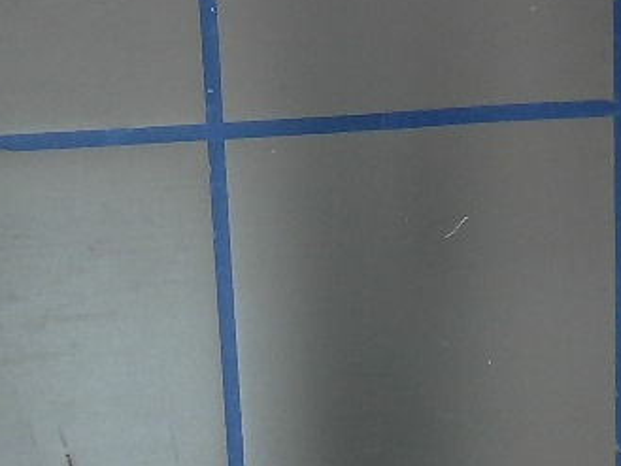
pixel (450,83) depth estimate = 52.6 centimeters
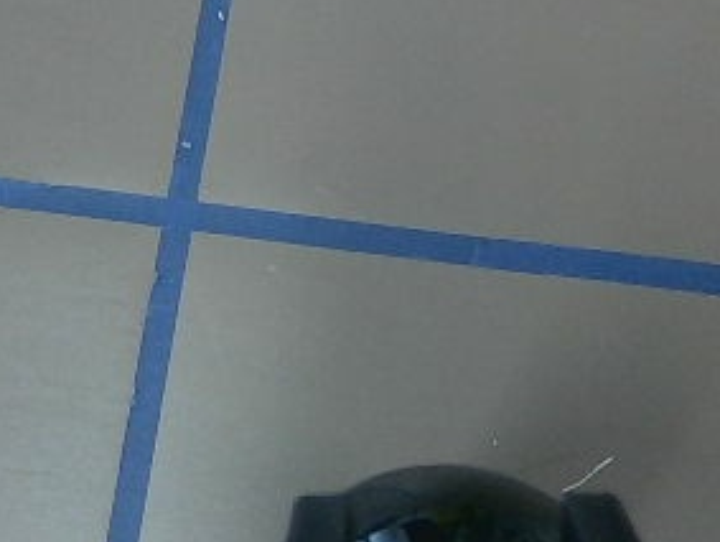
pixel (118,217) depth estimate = 39.1 centimeters
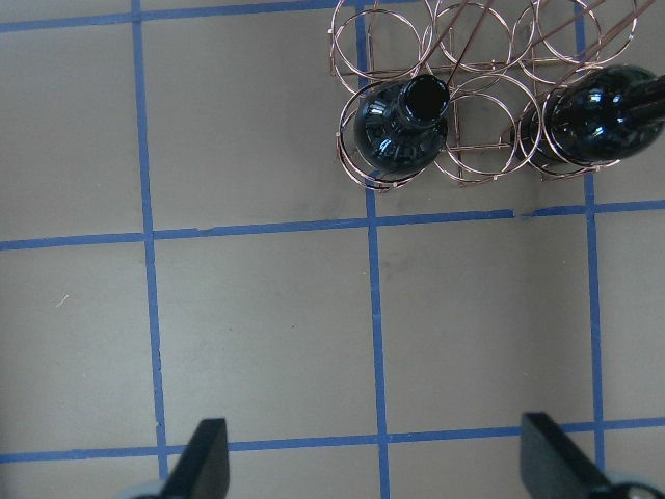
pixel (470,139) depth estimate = 52.1 centimeters
